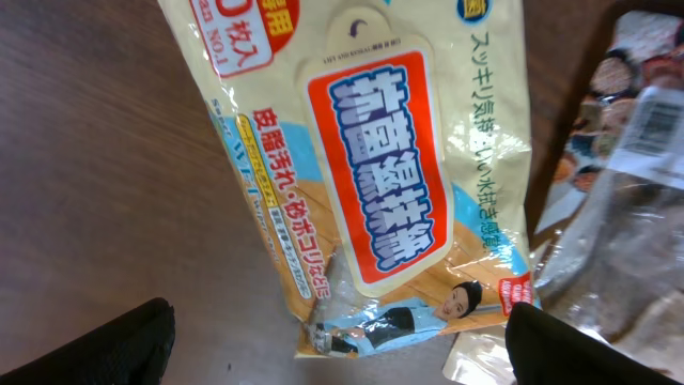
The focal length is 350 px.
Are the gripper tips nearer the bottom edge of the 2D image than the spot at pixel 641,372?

No.

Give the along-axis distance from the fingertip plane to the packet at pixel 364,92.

Approx. 55 mm.

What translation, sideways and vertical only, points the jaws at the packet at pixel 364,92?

Right by 9 mm / up by 52 mm.

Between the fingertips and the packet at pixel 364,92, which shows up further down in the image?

The fingertips.

